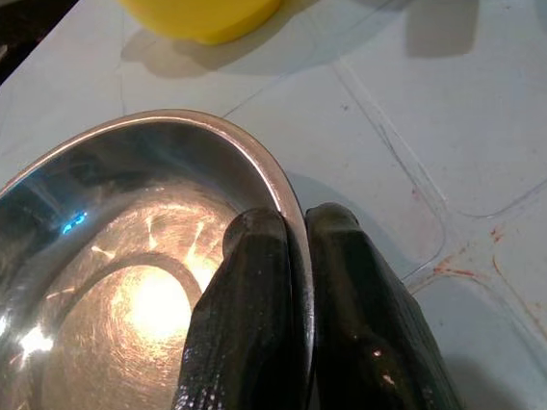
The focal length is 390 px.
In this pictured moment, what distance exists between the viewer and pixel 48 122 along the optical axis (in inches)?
10.25

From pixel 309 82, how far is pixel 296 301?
0.109 metres

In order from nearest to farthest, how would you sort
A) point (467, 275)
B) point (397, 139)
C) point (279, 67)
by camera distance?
1. point (467, 275)
2. point (397, 139)
3. point (279, 67)

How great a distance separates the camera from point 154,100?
0.661ft

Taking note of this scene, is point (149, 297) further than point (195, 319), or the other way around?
point (149, 297)

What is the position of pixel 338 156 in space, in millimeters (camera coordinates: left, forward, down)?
(-22, 133, -17)

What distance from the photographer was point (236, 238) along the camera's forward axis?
83 mm

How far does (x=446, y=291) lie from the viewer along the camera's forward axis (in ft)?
0.319

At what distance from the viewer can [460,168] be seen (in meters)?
0.113

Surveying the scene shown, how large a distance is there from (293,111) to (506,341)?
104 millimetres

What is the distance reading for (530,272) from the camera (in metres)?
0.091

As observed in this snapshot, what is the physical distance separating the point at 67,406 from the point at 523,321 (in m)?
0.136

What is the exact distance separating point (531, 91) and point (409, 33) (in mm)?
55

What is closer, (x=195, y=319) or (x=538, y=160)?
(x=195, y=319)

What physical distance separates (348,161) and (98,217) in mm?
106

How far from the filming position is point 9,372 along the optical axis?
146 mm

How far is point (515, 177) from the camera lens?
10.5 centimetres

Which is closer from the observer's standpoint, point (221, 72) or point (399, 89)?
point (399, 89)

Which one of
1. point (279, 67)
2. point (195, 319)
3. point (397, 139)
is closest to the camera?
point (195, 319)

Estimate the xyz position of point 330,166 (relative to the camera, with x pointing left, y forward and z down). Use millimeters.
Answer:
(-19, 132, -13)

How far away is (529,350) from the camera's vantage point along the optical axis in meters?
0.084

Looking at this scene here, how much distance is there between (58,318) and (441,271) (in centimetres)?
14.0

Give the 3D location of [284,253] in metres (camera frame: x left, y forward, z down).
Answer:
(-0.002, 0.074, 0.009)
